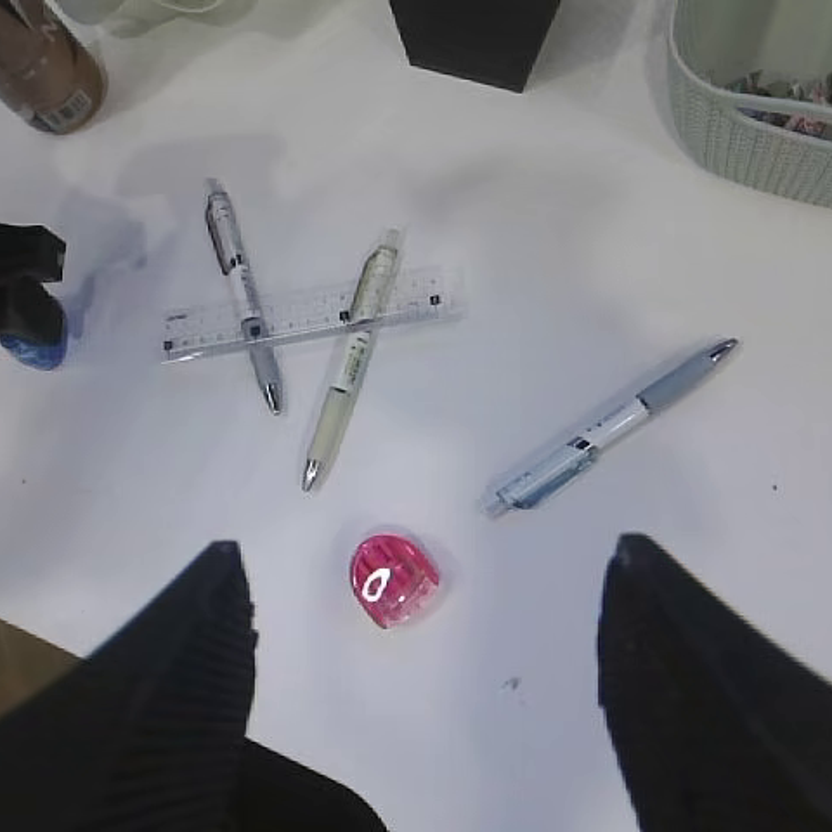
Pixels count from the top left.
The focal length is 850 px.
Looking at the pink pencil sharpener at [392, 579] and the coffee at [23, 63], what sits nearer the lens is the pink pencil sharpener.
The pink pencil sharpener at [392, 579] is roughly 41 millimeters across.
